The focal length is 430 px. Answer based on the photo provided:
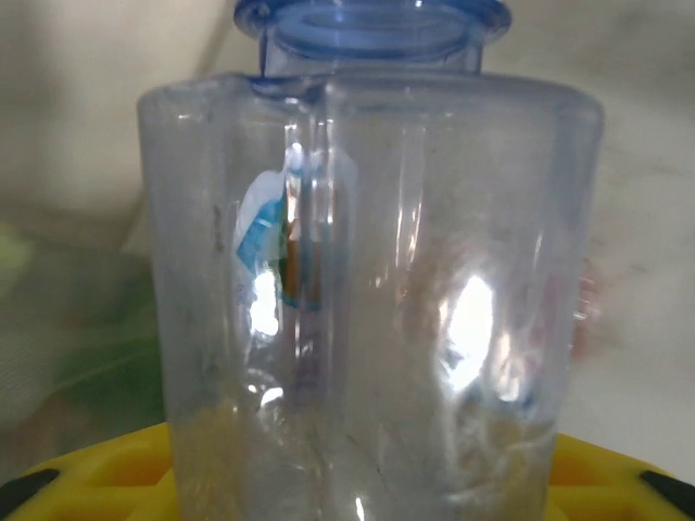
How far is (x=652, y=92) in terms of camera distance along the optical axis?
21.7 centimetres

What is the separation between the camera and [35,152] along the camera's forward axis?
0.478 metres

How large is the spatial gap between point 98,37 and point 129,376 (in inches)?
14.06

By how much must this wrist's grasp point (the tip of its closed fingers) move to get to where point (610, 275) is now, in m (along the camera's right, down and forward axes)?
(0.135, -0.030, 0.126)

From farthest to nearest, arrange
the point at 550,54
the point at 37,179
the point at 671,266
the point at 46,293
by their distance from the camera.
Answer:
the point at 37,179
the point at 46,293
the point at 550,54
the point at 671,266

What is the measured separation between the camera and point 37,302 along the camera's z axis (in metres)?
0.312

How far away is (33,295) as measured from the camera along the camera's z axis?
12.22 inches

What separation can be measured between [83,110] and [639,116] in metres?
0.531

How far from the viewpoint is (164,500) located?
0.185 ft

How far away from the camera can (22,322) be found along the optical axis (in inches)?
11.82

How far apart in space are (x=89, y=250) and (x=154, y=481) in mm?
375

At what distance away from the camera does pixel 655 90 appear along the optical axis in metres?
0.216

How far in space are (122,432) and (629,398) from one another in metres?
0.379

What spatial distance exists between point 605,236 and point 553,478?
0.611 ft

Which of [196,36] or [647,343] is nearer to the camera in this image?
[647,343]

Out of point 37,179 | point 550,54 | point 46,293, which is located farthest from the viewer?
point 37,179

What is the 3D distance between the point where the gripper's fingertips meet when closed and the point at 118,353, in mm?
324

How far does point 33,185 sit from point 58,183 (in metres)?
0.025

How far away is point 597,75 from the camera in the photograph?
23.4cm

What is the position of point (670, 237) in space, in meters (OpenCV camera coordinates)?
(0.157, -0.013, 0.205)

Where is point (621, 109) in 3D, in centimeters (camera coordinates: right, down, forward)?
(14.6, -8.2, 22.5)

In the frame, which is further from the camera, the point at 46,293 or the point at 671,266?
the point at 46,293

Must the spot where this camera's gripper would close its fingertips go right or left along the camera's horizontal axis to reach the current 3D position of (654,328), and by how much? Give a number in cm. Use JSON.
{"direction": "right", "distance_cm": 14.8}

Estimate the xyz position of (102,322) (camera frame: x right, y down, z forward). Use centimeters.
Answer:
(-20.0, 4.8, 34.7)

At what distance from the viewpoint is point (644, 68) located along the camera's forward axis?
221 mm

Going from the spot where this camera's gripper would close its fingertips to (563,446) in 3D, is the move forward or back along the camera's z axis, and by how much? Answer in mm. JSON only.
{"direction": "back", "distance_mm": 22}

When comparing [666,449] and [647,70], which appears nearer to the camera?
[666,449]
